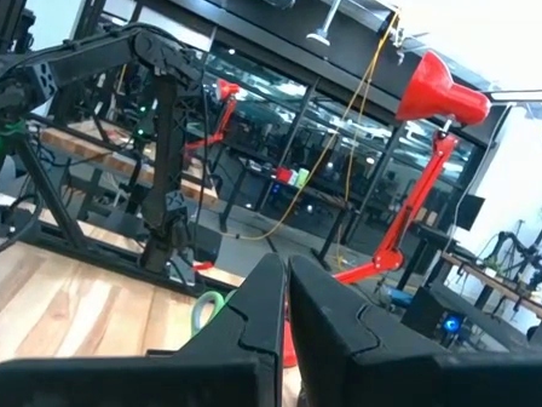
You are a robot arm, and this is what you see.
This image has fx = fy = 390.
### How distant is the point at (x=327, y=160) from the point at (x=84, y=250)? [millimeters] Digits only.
3923

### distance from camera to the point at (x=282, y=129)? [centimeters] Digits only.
432.5

